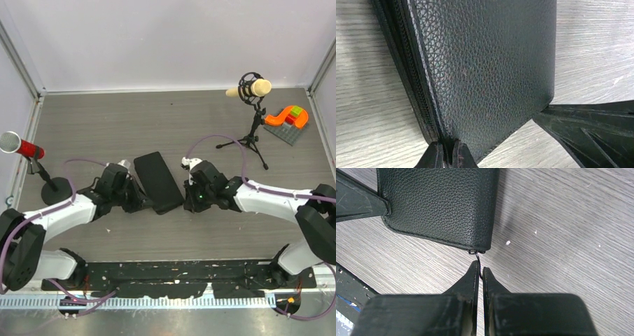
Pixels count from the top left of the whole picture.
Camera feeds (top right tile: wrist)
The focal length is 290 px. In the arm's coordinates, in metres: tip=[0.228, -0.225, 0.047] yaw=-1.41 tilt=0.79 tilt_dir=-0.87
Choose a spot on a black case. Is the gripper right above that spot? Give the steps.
Black case: at (481, 31)
Where the gripper would land: (405, 120)
Gap right in the image ≈ 0.035 m
Gap up in the image ≈ 0.052 m
Image right, in the arm's axes = (cos(yaw), sin(yaw)) = (cos(-1.41), sin(-1.41)) = (0.160, -0.987)
Image up, in the arm's axes = (-sin(yaw), cos(yaw)) = (0.987, 0.160)
Move = gap right × image right + gap up × image up = 0.035 × (0.160, -0.987) + 0.052 × (0.987, 0.160) = (0.057, -0.026) m
New position = tip + move = (0.228, -0.225) + (0.057, -0.026) = (0.285, -0.251) m
Distance to move = √(0.057² + (-0.026)²) = 0.063 m
Lined up (within 0.02 m)? 0.063 ≥ 0.02, so no
